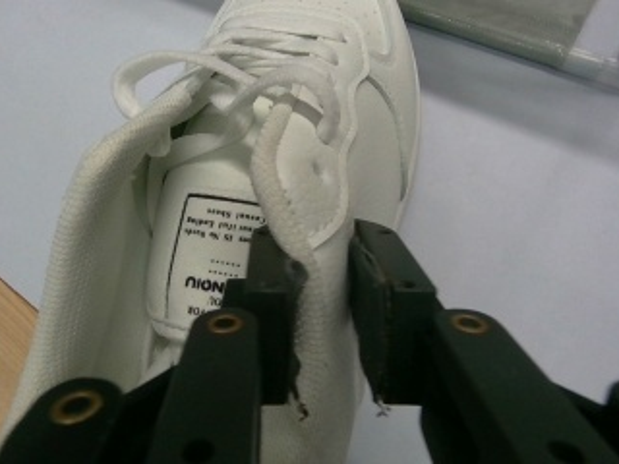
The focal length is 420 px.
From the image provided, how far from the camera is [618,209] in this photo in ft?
0.619

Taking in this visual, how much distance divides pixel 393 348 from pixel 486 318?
0.017 meters

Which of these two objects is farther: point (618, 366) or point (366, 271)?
point (618, 366)

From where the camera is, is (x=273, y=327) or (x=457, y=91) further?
(x=457, y=91)

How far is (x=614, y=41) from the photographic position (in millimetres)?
223

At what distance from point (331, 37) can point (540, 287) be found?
5.17 inches

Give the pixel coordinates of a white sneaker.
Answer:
(262, 194)

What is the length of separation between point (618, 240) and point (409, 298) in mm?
157

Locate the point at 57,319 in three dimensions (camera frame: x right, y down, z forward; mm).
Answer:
(-49, 17, 79)

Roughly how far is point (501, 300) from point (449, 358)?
0.420ft

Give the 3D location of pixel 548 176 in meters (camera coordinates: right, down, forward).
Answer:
(0.109, -0.025, 0.198)

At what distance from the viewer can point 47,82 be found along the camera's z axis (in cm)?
25.8

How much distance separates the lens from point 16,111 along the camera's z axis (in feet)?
0.822

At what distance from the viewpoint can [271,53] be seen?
0.119 m

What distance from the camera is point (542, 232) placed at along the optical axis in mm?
188

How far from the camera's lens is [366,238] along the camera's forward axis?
0.093m

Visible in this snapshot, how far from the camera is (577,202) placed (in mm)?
192

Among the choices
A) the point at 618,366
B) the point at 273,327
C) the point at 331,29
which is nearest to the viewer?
the point at 273,327
